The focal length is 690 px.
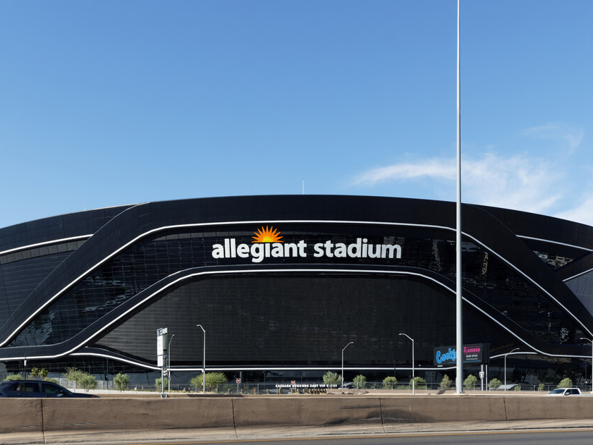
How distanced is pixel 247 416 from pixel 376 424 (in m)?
3.53

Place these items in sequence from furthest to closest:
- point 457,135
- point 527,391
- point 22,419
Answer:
point 527,391 → point 457,135 → point 22,419

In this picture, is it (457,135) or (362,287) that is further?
(362,287)

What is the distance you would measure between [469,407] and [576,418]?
4119mm

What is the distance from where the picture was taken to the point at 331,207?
78.1 metres

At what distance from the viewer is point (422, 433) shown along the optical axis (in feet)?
60.1

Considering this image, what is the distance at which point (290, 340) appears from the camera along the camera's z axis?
260 ft

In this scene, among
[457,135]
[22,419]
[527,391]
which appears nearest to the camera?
[22,419]

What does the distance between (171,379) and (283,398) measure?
6407 cm

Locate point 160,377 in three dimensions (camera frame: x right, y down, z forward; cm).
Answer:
(-1552, 1771, 7826)

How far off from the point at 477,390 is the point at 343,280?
18753 millimetres

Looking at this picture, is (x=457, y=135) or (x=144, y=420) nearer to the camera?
(x=144, y=420)

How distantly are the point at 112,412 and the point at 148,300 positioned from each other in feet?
213

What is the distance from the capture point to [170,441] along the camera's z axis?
15.9 m

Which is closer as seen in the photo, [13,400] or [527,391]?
[13,400]

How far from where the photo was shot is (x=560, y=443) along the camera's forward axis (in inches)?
634

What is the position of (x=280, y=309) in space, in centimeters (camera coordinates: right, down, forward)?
(-178, 998, 7887)

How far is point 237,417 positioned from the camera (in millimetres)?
17185

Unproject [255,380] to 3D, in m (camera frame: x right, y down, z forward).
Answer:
(-4.70, 18.18, 78.89)

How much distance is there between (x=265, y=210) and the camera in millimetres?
78208

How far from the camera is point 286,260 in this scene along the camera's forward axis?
78.3 meters

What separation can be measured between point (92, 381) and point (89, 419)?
2315 inches

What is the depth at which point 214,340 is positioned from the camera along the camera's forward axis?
259 feet
